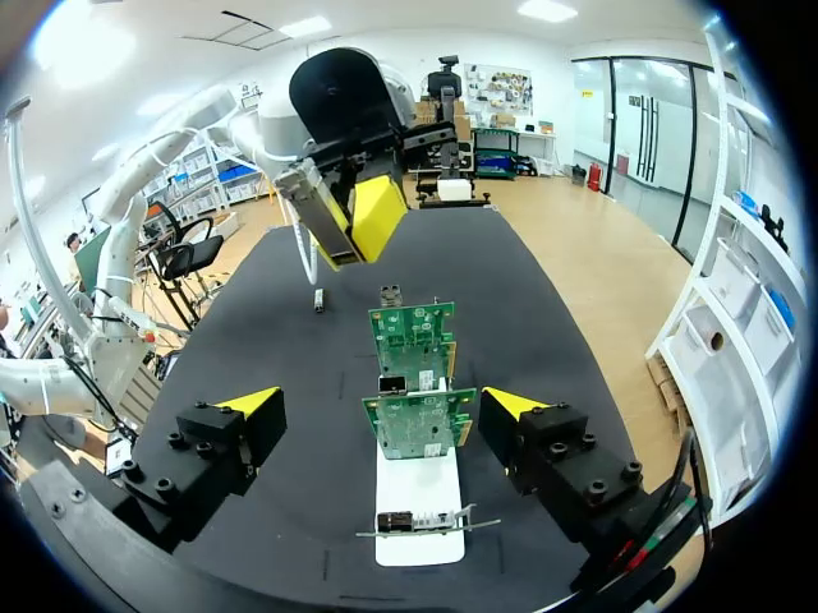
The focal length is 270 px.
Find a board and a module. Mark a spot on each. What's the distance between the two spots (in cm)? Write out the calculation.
Board: pixel (424, 424), depth ~ 16.7 cm
Module: pixel (416, 351), depth ~ 23.3 cm
Gap across the image ~ 3.8 cm
Depth gap = 23.3 - 16.7 = 6.6 cm
Straight-line distance = sqrt(gap across the image**2 + depth gap**2) = sqrt(3.8**2 + 6.6**2) = 7.6 cm
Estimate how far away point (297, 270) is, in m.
0.552
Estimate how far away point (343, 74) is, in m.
0.129
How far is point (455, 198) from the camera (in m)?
2.290
